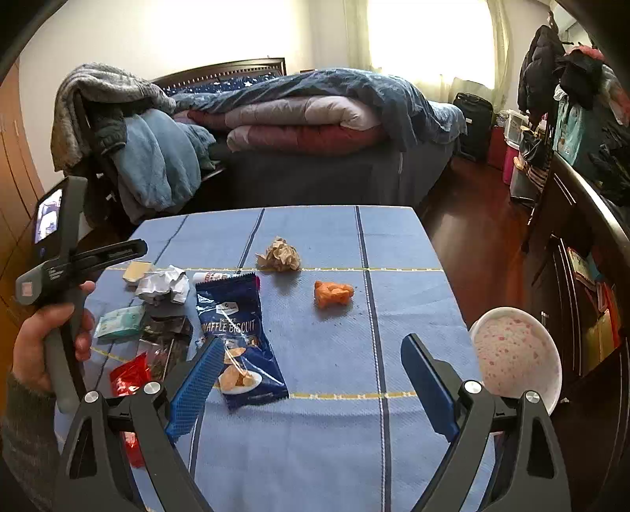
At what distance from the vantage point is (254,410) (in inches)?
7.17

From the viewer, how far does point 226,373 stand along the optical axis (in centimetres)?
18.9

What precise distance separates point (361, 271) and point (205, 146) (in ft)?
2.439

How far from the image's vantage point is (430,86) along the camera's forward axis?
75.98 inches

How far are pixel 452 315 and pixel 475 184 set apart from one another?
1987 mm

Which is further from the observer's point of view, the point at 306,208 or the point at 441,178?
the point at 441,178

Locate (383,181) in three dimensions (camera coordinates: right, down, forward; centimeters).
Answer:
(19.1, -23.7, 59.0)

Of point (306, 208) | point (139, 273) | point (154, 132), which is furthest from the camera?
point (154, 132)

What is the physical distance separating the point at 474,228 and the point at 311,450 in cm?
146.6

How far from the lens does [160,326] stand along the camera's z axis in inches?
8.75

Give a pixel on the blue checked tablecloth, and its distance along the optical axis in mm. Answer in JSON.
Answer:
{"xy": [335, 354], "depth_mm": 219}

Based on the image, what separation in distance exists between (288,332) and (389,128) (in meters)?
0.517

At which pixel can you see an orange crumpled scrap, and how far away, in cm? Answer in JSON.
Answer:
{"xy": [333, 294], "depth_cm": 24.3}

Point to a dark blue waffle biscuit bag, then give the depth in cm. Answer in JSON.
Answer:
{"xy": [238, 335], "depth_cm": 22.1}

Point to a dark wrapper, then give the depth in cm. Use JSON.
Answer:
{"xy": [167, 335], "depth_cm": 21.6}

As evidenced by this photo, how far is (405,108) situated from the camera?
0.447 meters

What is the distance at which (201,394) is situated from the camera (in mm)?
81

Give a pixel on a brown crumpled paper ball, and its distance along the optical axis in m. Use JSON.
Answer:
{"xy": [280, 255], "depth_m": 0.276}

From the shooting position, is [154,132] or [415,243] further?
[154,132]

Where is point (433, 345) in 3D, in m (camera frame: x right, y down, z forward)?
(0.123, 0.076, 0.213)

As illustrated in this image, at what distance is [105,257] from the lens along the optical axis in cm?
16.8

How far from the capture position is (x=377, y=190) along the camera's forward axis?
1.928ft

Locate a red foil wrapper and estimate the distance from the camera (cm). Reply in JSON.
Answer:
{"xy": [128, 373], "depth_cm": 16.4}
